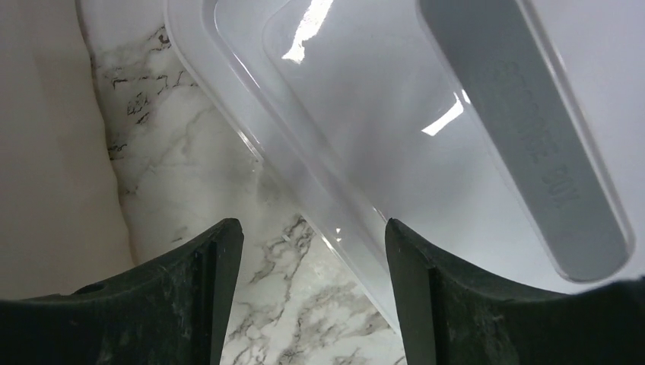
### Sideways, where's the lid located at (437, 125) compared to the fingertips? I need it in mm. Digits only. Use signs: + is right.
59

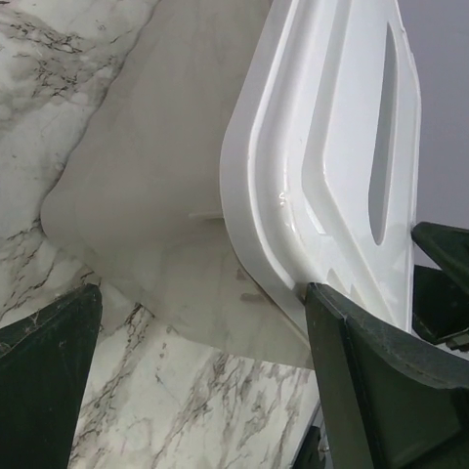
### Sideways, where's the lid located at (318, 170) compared to the fingertips? I need it in mm. Digits only. Use signs: + is right.
41

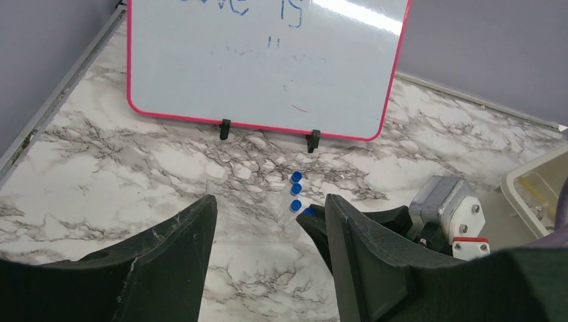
### Sideways, where's the blue cap located at (297, 204) compared to the fingertips? I need it in mm. Digits only. Use signs: + is right.
21

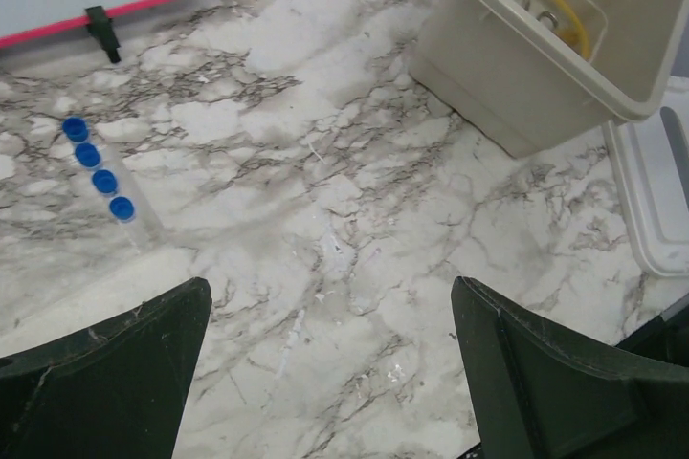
### Sideways, where's the blue cap located at (74, 126) compared to the fingertips? I need it in mm. Digits only. Positive means right.
-160

